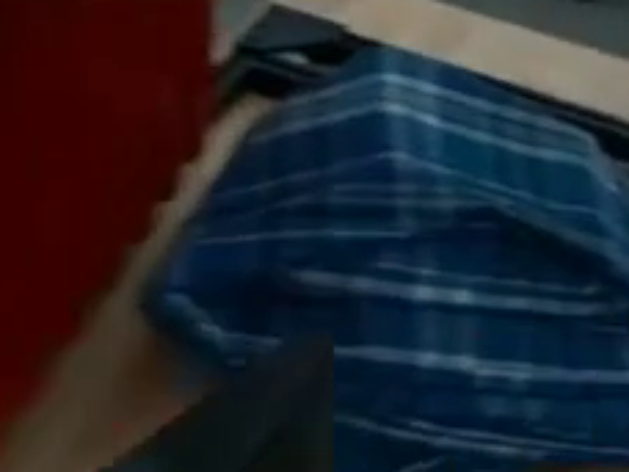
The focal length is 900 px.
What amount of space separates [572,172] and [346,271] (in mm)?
132

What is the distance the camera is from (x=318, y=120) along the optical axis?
1.340 feet

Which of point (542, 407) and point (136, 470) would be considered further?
point (542, 407)

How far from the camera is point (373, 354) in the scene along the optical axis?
37.1cm

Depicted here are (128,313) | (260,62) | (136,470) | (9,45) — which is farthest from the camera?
(260,62)

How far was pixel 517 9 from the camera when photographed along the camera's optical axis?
7.860 ft

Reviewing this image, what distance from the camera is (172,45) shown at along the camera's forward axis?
0.40m

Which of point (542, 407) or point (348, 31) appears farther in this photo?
point (348, 31)

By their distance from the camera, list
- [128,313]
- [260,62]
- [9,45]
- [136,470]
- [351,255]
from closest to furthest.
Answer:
[136,470] < [9,45] < [351,255] < [128,313] < [260,62]

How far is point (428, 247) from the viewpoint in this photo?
0.38 meters

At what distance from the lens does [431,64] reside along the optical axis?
43.3cm

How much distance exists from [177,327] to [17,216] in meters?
0.08

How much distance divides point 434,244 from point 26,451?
0.19 m

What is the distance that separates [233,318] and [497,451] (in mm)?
128

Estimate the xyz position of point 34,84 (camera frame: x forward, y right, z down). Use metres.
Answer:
(0.297, -0.088, -0.049)

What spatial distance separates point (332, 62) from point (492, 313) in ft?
0.93

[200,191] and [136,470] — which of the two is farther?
[200,191]

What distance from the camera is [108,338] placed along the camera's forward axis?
442 mm

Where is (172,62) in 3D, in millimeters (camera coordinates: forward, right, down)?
(406, -61, -77)

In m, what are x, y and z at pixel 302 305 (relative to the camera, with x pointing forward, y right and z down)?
(0.374, -0.004, 0.028)

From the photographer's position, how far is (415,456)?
0.38m

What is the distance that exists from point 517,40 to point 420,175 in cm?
33.6

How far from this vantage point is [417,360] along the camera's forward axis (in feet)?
1.22
